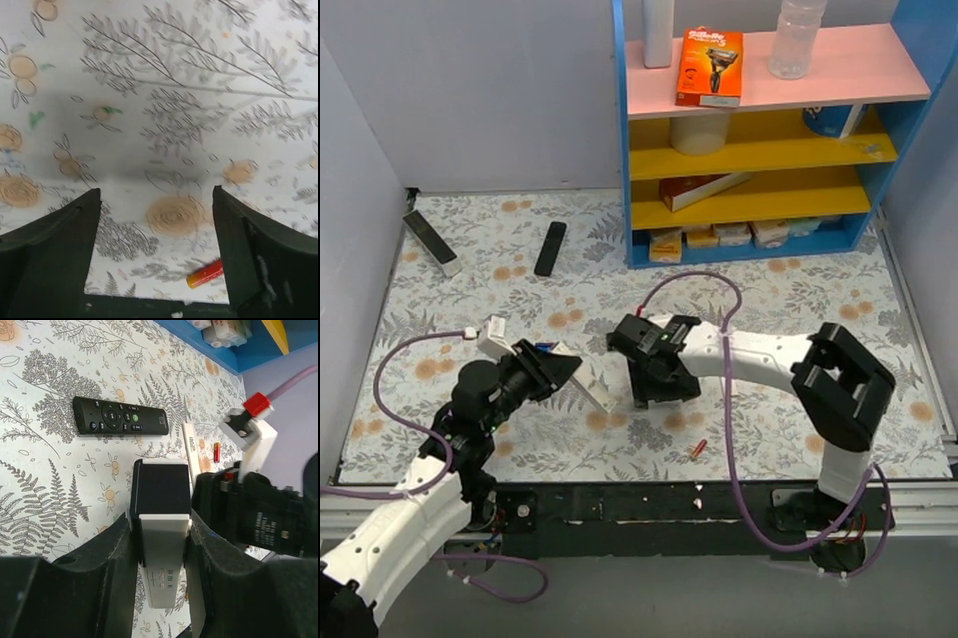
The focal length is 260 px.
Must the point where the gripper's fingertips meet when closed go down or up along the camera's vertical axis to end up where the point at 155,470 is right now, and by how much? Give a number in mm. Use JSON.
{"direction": "up", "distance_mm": 23}

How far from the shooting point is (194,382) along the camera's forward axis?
1.664ft

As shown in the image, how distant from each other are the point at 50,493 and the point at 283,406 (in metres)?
0.729

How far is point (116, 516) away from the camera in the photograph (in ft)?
0.957

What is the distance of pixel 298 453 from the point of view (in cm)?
73.1

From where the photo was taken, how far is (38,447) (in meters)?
0.232

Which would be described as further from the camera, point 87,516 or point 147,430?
point 147,430

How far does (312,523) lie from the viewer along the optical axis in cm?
17.9

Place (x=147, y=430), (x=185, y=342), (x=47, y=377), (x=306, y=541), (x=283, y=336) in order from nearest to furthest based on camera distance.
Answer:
(x=306, y=541)
(x=47, y=377)
(x=147, y=430)
(x=185, y=342)
(x=283, y=336)

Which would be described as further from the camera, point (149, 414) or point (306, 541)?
point (149, 414)

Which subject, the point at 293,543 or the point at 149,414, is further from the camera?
the point at 149,414

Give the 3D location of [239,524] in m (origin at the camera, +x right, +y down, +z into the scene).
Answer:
(0.076, 0.043, 0.243)

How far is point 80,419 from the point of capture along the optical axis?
0.864ft

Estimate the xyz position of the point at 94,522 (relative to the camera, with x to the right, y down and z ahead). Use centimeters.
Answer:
(-6.6, 4.4, 26.7)

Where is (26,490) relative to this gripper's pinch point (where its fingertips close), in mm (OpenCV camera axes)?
(-112, -10, 68)

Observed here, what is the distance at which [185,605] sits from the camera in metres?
0.368

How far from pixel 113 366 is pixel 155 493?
278 millimetres

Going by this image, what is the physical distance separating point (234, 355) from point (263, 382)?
0.148 metres

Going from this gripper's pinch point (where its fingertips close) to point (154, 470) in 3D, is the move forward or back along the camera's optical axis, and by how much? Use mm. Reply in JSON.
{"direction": "back", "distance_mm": 45}

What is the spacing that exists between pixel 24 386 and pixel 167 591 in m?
0.209

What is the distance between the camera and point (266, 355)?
66.7cm

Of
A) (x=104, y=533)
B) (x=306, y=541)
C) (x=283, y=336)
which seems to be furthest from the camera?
(x=283, y=336)

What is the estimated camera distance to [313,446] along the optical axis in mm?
708

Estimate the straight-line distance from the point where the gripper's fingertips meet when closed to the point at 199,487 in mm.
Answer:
94

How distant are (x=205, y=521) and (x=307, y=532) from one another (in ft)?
0.279

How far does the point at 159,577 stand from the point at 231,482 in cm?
12.4

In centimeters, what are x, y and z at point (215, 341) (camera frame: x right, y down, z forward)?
(12.1, -29.3, 55.0)
